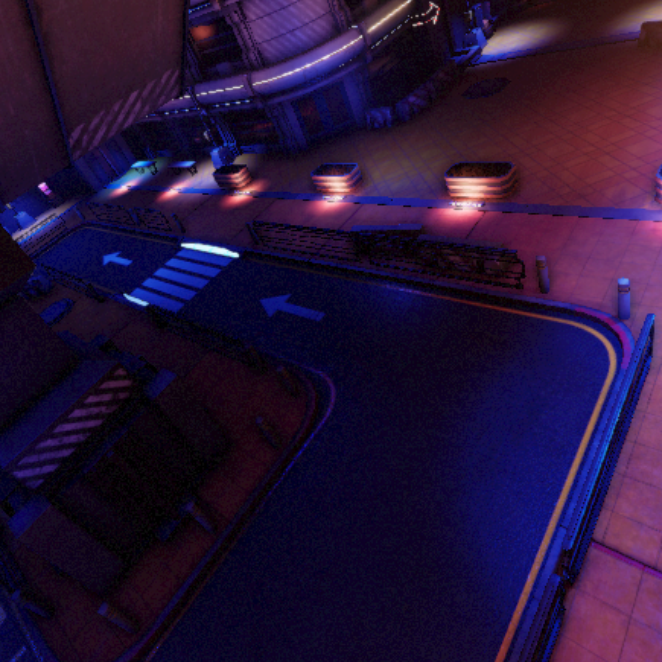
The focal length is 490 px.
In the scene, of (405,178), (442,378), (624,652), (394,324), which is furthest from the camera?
(405,178)

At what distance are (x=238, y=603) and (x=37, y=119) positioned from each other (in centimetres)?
937

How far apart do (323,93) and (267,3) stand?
16.1 feet

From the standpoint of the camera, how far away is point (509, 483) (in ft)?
32.2

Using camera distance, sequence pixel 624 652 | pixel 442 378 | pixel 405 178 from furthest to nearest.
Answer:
pixel 405 178 → pixel 442 378 → pixel 624 652

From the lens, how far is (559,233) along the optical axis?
13.8 meters

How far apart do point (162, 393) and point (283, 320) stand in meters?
5.77

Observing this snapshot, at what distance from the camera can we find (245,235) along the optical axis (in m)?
20.4

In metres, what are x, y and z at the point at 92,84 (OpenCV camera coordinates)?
(-3.97, -4.09, 7.42)

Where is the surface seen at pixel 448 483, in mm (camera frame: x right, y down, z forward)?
(2277, 2920, 10216)

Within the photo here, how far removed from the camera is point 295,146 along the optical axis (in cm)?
2471

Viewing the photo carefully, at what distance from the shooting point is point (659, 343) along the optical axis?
10542mm

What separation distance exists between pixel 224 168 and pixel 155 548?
761 inches

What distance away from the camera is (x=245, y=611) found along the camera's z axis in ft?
32.2

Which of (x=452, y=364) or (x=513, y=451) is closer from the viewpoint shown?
(x=513, y=451)

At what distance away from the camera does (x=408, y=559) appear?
374 inches

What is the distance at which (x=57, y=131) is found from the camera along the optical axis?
7.56m

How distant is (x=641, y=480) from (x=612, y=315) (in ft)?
12.9

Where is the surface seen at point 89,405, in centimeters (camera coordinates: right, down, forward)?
(-495, 147, 992)

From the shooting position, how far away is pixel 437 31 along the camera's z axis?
1003 inches

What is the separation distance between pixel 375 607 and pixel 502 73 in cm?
2378

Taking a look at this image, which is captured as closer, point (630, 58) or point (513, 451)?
point (513, 451)
